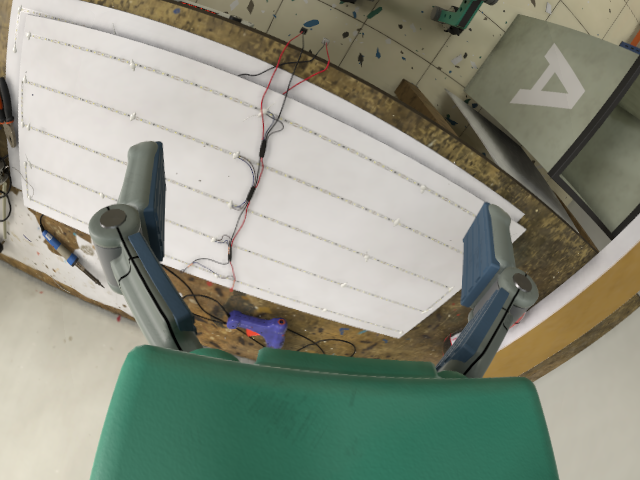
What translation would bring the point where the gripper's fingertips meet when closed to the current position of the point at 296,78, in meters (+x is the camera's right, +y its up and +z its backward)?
(-0.037, 0.217, -0.320)

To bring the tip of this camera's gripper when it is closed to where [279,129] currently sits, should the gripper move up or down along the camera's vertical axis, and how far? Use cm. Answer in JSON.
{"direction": "up", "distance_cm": 15.3}

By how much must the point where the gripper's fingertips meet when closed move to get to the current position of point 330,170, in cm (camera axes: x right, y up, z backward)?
(1.5, 9.7, -41.7)

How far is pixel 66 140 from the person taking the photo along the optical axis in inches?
19.03

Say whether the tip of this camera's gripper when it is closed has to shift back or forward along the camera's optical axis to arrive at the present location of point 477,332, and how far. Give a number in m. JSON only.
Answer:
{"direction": "back", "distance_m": 0.051}

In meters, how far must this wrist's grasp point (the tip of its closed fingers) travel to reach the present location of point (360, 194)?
0.458

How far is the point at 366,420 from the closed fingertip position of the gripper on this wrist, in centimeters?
9.6

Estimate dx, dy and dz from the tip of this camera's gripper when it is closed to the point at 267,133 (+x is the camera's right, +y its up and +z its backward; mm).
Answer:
(-85, 147, -370)

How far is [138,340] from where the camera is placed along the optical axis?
2.848ft

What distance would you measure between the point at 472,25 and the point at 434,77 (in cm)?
27.2

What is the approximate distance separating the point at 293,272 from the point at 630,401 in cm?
151.0

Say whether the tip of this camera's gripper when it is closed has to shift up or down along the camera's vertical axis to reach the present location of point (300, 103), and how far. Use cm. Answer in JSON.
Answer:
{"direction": "up", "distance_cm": 18.4}

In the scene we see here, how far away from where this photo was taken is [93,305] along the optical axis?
856 millimetres

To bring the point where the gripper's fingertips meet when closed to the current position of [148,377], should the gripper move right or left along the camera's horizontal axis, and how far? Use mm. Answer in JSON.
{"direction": "left", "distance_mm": 26}

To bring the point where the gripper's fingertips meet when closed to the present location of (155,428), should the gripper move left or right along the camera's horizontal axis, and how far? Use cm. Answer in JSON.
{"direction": "left", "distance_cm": 2.3}

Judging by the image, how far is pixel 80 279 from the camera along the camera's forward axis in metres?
0.779

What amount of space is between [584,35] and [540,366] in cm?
126.7

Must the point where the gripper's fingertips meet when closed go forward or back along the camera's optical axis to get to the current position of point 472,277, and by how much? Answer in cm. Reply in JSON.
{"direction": "back", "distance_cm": 1.8}

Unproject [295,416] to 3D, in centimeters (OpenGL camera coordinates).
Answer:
(-0.3, -2.3, -3.9)

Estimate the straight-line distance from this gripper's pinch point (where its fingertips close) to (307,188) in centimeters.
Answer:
44.8
